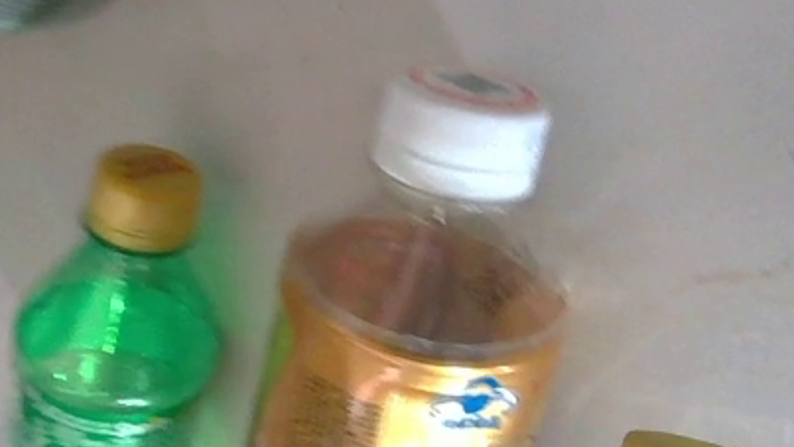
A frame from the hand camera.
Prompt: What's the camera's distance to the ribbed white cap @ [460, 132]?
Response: Roughly 5.3 in from the viewpoint.

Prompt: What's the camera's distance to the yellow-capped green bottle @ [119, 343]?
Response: Roughly 8.4 in from the viewpoint.

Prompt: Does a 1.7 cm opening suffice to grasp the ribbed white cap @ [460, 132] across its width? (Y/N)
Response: N

